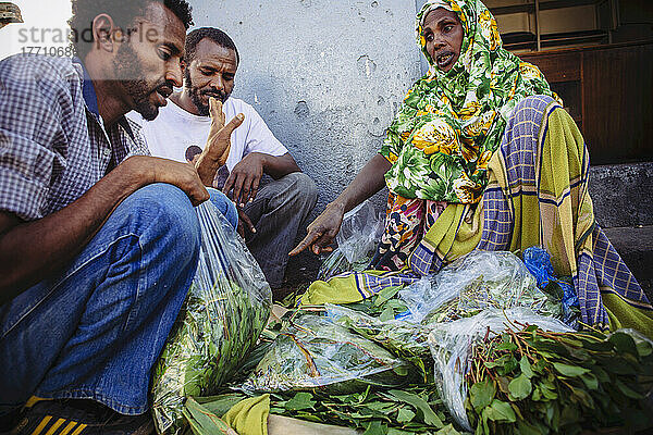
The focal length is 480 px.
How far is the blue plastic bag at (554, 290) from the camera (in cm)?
179.8
